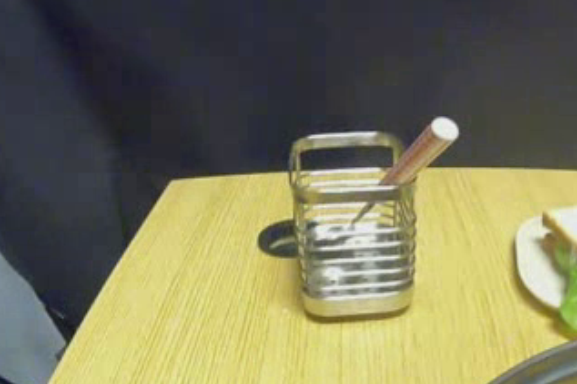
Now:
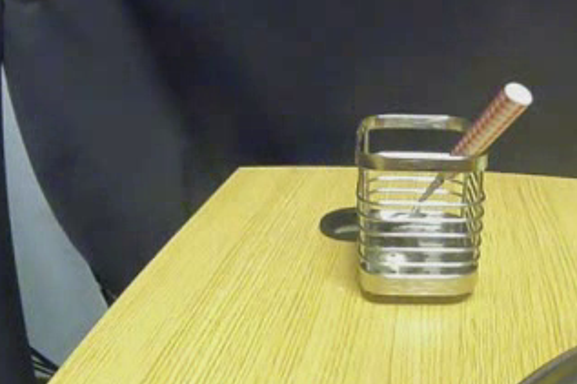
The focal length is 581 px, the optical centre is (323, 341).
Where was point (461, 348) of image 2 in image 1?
[404, 363]
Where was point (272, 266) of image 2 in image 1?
[217, 291]
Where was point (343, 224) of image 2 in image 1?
[280, 237]
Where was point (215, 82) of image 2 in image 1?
[139, 95]
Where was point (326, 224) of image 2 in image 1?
[264, 239]
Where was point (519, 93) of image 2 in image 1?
[446, 128]
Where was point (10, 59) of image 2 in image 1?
out of view
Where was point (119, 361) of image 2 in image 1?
out of view
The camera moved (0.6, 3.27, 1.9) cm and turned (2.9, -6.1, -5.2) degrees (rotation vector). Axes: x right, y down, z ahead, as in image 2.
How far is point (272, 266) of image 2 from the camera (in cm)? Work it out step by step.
Match in image 1: (217, 291)
Lens distortion: too large to triangulate
Estimated depth ≈ 38.8 cm
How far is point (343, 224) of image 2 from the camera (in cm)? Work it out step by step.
Match in image 1: (280, 237)
Lens distortion: too large to triangulate
Estimated depth ≈ 43.8 cm
